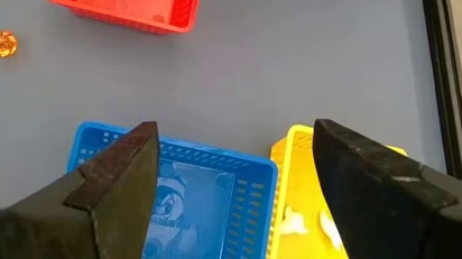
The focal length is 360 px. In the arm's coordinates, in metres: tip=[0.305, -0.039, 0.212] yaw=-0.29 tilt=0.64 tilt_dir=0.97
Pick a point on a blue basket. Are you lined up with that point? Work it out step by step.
Blue basket: pixel (168, 182)
Spot straight below the gripper: (157, 160)
Gap right in the picture ≈ 0.011 m
Gap up in the picture ≈ -0.018 m
Picture right, in the arm's axes = (cos(yaw), sin(yaw)) = (cos(-0.29), sin(-0.29)) = (0.958, -0.286)
Picture up, in the arm's axes = (-sin(yaw), cos(yaw)) = (0.286, 0.958)
Move = gap right × picture right + gap up × picture up = 0.011 × (0.958, -0.286) + (-0.018) × (0.286, 0.958) = (0.005, -0.020) m
Goal = tip + move = (0.305, -0.039) + (0.005, -0.020) = (0.310, -0.059) m
Length of the move = √(0.005² + (-0.020)²) = 0.021 m
Lined up (within 0.02 m)? 0.021 ≥ 0.02, so no
